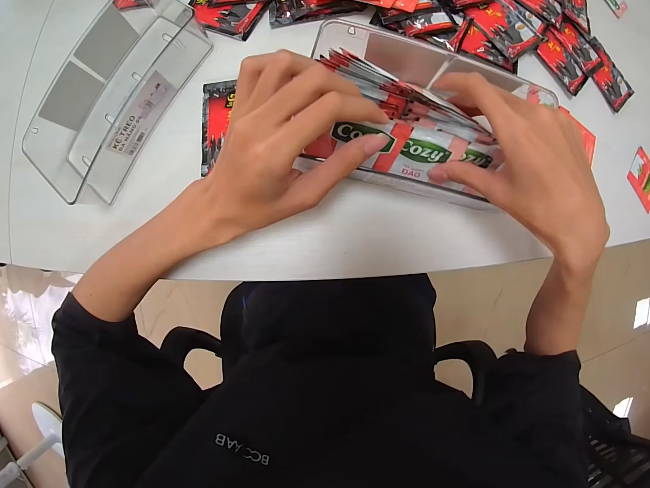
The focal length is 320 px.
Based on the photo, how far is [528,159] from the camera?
0.546 feet

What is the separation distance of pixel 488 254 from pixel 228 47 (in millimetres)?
337

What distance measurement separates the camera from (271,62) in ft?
0.53

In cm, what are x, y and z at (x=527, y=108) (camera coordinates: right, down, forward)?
(12.8, -8.4, 16.2)

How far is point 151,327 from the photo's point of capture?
101.6 centimetres

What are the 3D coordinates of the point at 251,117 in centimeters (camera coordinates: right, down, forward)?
(-4.3, -7.0, 17.0)

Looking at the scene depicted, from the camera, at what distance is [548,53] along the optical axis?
0.27 meters

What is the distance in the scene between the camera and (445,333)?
43.87 inches

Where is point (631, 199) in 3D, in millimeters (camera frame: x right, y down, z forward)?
(414, -44, 289)

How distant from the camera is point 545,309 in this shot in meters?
0.26

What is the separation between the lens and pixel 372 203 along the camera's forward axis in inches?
11.37

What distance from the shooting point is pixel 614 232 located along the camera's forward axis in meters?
0.30

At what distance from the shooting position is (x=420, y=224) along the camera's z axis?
0.29m

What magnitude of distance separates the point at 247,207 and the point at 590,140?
38.6 cm

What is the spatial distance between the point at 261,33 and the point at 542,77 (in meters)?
0.33

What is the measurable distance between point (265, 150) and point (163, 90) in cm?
17.6
